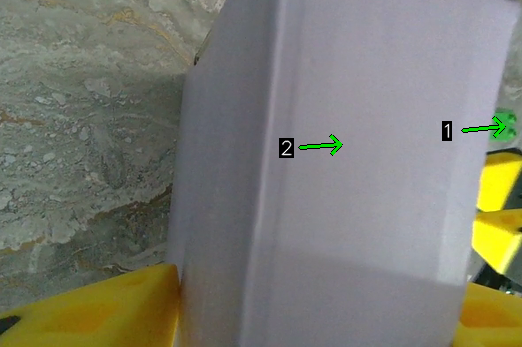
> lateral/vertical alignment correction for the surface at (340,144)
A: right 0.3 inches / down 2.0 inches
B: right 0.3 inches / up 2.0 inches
B: right 0.3 inches / up 2.0 inches
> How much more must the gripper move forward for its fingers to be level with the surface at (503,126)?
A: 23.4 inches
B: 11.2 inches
B: 11.2 inches
